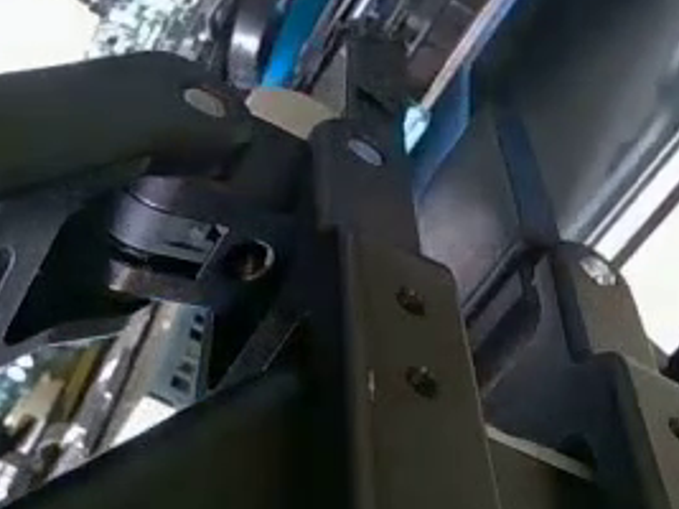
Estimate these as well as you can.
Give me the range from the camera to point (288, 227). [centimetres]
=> 10.9 centimetres
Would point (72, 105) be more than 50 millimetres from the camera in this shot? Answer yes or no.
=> yes
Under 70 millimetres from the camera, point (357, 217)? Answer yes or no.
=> no
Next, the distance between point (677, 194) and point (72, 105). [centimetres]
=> 14.2 centimetres
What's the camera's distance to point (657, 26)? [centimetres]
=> 24.1 centimetres
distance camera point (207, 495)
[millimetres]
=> 74 millimetres
